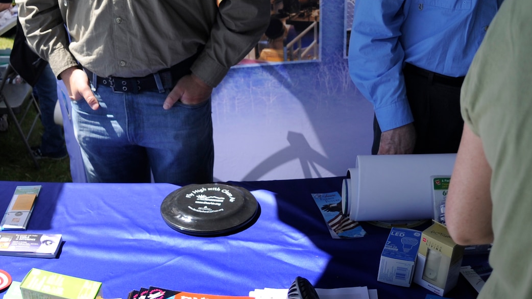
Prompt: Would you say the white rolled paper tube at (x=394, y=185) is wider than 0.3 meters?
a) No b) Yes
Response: a)

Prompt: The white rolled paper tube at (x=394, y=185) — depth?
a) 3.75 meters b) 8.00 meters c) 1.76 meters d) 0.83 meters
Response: c)

